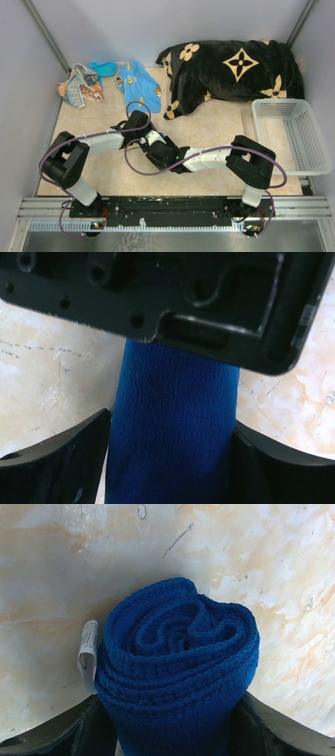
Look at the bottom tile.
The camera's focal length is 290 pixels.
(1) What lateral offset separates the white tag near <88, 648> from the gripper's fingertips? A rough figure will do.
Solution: left 3 centimetres
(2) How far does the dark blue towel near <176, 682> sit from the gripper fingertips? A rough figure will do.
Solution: 5 centimetres
